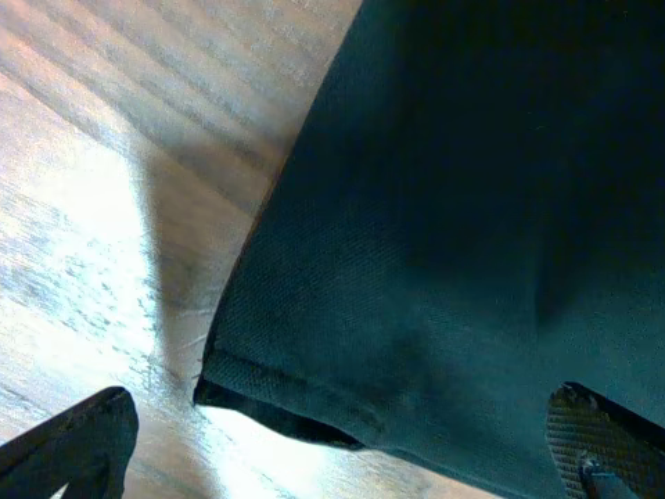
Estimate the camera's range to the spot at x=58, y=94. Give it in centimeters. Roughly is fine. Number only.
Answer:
10
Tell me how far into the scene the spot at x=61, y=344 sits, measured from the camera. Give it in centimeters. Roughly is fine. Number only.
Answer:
12
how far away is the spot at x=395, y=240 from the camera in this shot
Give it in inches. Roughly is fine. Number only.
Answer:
4
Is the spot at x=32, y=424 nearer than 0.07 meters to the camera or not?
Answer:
no
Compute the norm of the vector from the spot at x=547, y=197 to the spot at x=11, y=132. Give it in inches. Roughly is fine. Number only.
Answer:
5
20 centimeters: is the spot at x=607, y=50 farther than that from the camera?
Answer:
no
